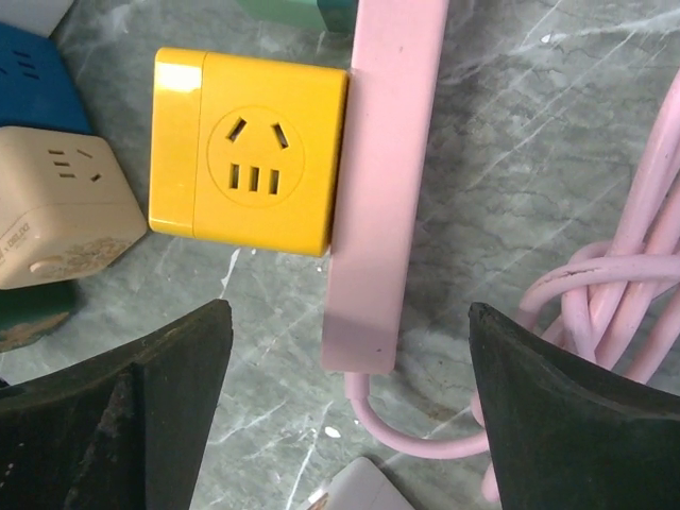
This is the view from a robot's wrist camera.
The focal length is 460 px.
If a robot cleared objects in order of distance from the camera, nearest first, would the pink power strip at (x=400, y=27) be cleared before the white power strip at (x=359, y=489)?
yes
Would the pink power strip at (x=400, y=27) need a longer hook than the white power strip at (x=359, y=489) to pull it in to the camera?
no
